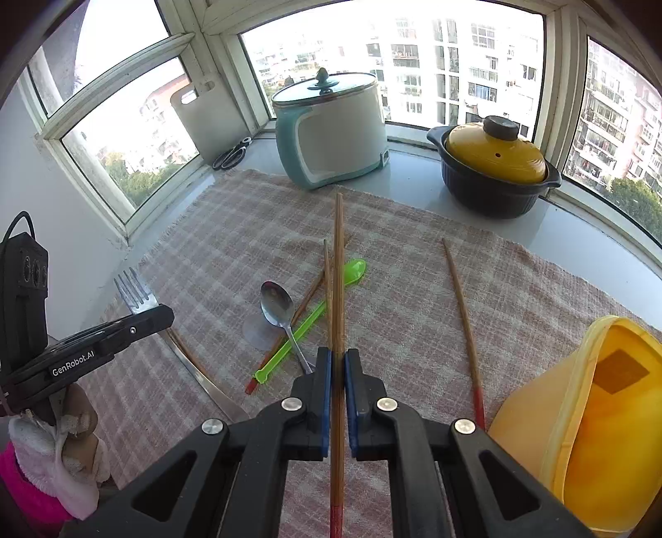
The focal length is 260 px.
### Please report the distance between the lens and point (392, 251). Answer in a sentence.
Point (392, 251) lies at roughly 29.0 centimetres from the camera.

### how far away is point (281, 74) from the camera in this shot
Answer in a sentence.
The distance between the lens and point (281, 74) is 43.8 centimetres.

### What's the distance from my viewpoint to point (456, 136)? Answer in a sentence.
In this image, the depth of point (456, 136) is roughly 26.3 centimetres.

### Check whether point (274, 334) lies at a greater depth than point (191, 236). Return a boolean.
false

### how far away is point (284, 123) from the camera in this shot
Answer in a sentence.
Seen from the camera, point (284, 123) lies at a depth of 27.4 centimetres.

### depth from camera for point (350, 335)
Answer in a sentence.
In this image, the depth of point (350, 335) is roughly 24.8 centimetres.

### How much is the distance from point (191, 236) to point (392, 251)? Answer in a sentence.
The estimated distance from point (392, 251) to point (191, 236) is 34.1 centimetres.

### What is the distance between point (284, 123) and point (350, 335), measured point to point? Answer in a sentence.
The distance separating point (284, 123) and point (350, 335) is roughly 27.1 centimetres.

